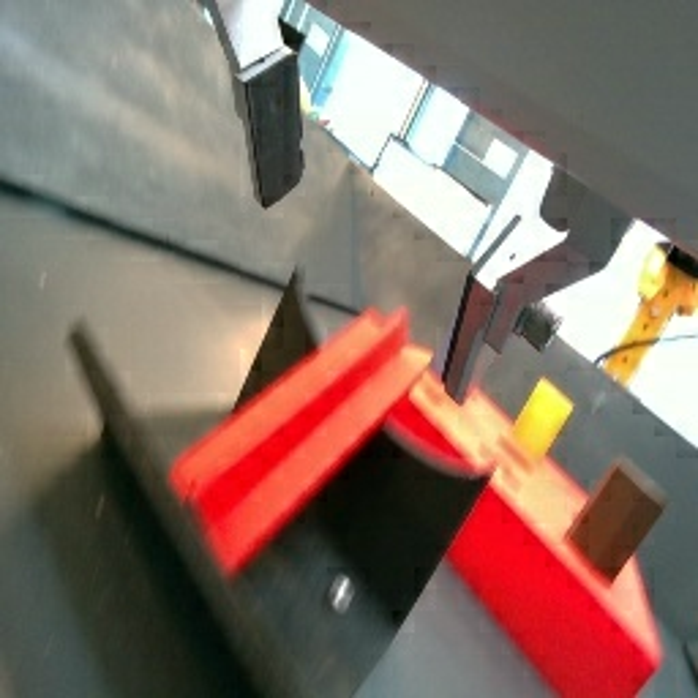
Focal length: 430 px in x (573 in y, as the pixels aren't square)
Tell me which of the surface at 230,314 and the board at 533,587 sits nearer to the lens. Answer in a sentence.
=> That's the board at 533,587.
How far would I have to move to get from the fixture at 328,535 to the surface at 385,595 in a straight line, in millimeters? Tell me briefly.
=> About 33mm, straight-line.
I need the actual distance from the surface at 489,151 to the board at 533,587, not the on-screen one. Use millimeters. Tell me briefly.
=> Roughly 3417mm.
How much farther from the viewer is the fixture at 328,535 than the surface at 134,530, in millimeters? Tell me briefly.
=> Something like 53mm.
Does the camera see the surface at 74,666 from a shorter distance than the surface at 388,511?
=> Yes
